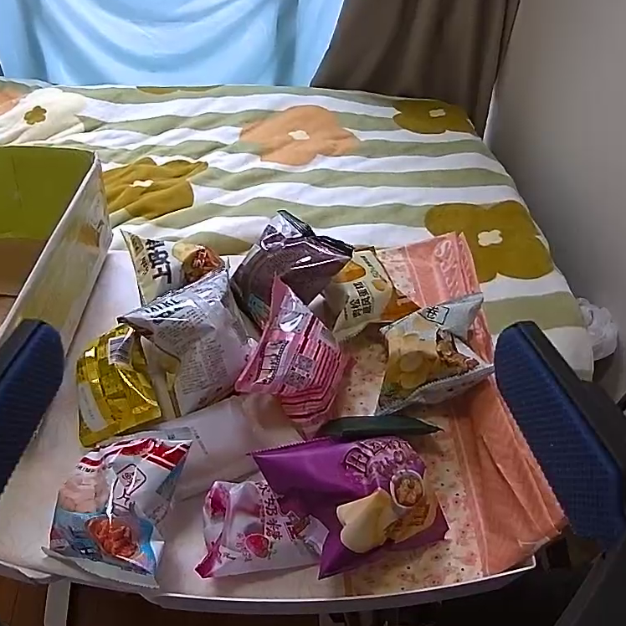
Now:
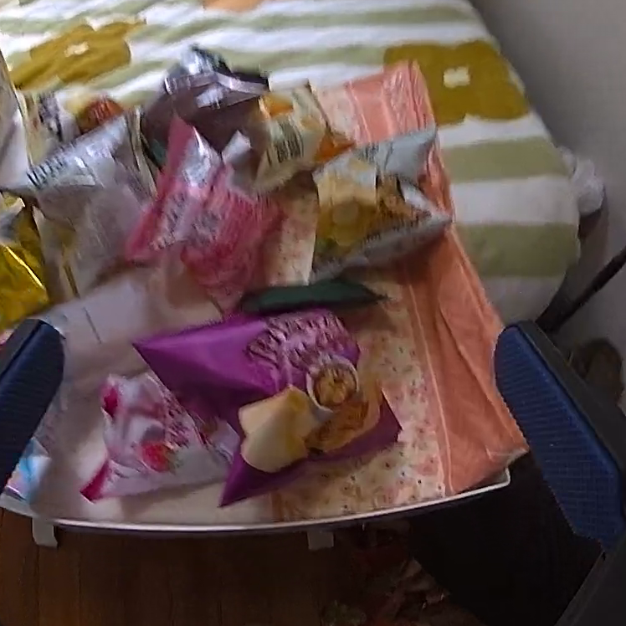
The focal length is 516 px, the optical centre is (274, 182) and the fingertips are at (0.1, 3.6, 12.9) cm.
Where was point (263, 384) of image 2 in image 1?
[355, 488]
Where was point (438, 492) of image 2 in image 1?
[477, 576]
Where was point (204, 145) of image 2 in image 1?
[298, 300]
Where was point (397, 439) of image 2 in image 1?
[444, 538]
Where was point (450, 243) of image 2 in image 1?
[492, 386]
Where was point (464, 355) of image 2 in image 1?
[502, 471]
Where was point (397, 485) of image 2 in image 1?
[444, 572]
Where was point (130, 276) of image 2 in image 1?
[229, 403]
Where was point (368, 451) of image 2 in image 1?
[422, 546]
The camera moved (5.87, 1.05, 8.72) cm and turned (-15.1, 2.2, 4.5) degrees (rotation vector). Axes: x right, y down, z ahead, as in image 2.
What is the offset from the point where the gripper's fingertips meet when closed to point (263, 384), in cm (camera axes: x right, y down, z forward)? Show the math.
Same point in image 1: (355, 488)
Lens distortion: too large to triangulate
Depth by eye ≈ 24.5 cm
Right of the camera ≈ -0.5 cm
Down from the camera ≈ 10.1 cm
From the fingertips = (right, down, depth) - fingertips = (-0.5, 10.1, 24.5) - (0.1, 3.6, 12.9) = (-0.6, 6.5, 11.6) cm
Between the fingers? no
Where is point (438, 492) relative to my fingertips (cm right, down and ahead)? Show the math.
Same point in image 1: (477, 576)
Lens distortion: too large to triangulate
Depth by eye ≈ 25.7 cm
Right of the camera ≈ 9.8 cm
Down from the camera ≈ 18.6 cm
From the fingertips = (right, down, depth) - fingertips = (9.8, 18.6, 25.7) - (0.1, 3.6, 12.9) = (9.7, 15.0, 12.8) cm
Between the fingers? no
